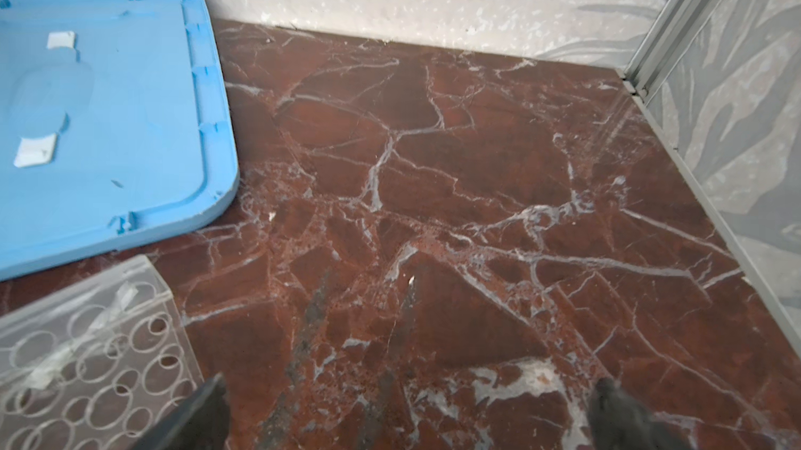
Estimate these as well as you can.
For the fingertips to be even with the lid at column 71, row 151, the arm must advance 17.3 centimetres.
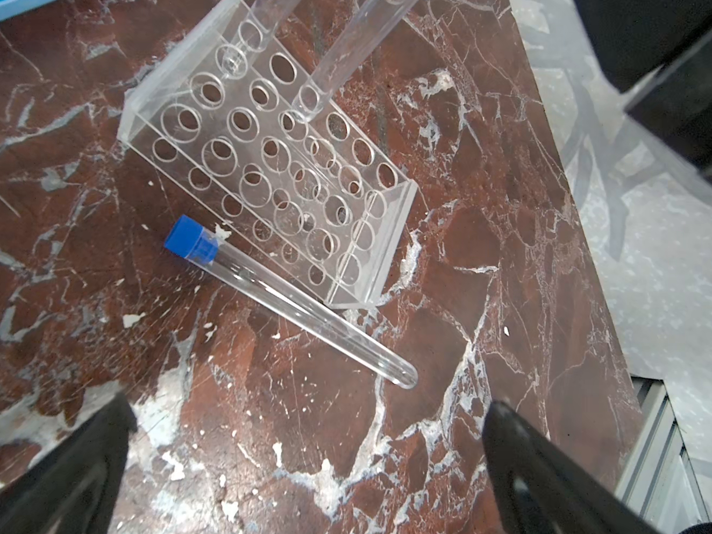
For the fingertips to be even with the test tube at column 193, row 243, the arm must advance 7.3 centimetres.
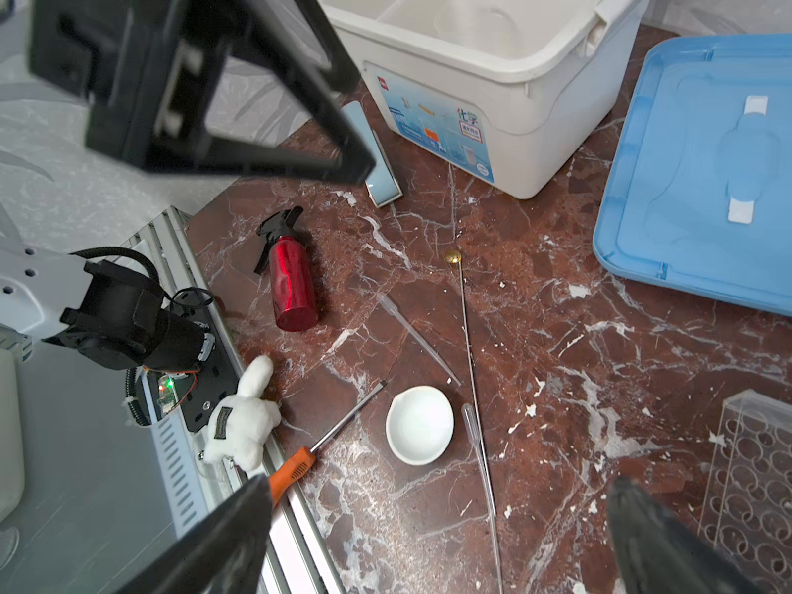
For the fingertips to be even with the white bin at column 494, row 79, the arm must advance 23.8 centimetres.
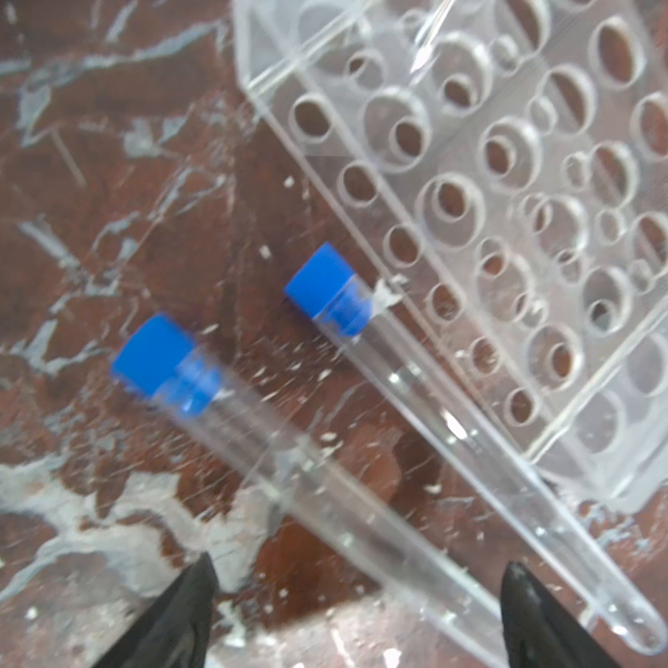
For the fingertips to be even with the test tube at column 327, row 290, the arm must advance 3.4 centimetres.
